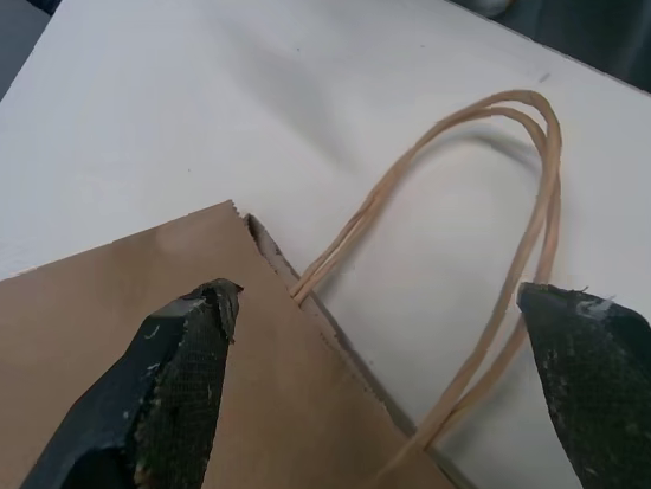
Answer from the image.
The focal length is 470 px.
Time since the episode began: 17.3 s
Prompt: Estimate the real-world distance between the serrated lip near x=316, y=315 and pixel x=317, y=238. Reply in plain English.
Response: I'd say 3.2 centimetres.

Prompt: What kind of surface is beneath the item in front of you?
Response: a flat white surface

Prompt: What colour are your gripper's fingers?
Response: black

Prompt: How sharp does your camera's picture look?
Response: somewhat soft and slightly blurry

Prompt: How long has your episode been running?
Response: 17.3 s

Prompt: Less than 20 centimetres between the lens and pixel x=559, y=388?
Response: Yes

